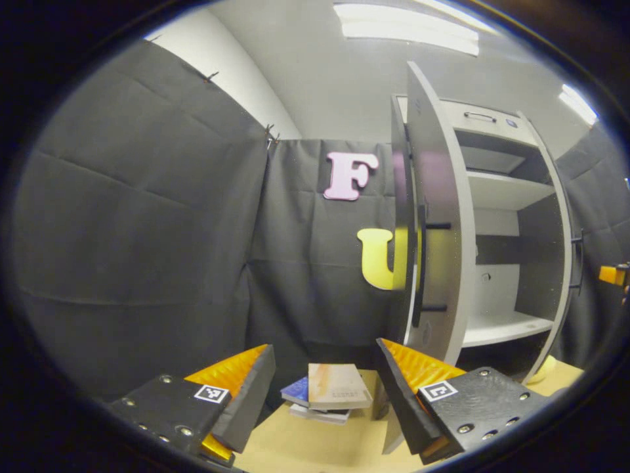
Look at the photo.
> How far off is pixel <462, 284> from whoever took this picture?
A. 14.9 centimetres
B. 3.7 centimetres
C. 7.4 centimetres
A
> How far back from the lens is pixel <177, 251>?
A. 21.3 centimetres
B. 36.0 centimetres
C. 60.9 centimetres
C
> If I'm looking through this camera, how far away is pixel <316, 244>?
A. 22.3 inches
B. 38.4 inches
B
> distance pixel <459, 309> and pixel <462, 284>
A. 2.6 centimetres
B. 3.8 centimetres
A
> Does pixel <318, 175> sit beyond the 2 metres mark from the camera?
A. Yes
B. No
B
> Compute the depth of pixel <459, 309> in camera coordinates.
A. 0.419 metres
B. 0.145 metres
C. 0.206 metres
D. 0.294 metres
B
